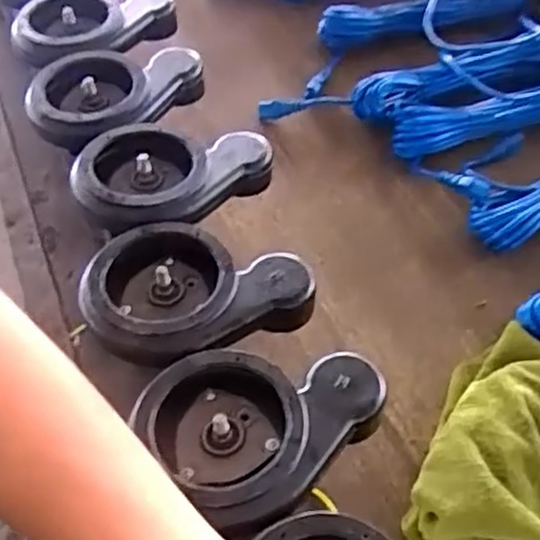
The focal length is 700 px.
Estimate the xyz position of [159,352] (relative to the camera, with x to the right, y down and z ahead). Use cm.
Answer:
(-7.7, 5.8, 49.5)

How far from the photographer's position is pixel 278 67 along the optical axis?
3.474ft

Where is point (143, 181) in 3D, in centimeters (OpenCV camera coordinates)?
(-11.2, -7.8, 62.5)

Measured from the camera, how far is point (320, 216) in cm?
82.4

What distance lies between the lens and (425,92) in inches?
37.09

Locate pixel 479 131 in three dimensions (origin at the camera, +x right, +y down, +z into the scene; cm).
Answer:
(27.7, -18.3, 90.8)

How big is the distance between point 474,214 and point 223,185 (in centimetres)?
33.9

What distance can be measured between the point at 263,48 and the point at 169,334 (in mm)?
693

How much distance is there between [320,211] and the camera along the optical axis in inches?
32.51

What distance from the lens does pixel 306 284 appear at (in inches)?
20.93

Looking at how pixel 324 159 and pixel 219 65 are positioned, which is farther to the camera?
pixel 219 65

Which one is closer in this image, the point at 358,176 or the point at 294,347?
the point at 294,347

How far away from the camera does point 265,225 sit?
815 millimetres

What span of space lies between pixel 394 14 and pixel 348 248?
446 mm

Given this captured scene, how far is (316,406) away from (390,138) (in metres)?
0.515

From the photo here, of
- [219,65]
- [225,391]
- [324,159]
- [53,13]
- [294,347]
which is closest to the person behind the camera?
[225,391]

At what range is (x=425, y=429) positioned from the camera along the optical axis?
65.1 centimetres

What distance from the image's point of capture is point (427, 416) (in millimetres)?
663

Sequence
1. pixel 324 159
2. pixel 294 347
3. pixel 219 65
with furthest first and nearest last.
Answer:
pixel 219 65 → pixel 324 159 → pixel 294 347

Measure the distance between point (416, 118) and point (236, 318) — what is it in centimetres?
48.4

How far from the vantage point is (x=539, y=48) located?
38.64 inches

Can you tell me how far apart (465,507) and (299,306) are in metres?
0.199

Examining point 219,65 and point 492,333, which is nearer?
point 492,333
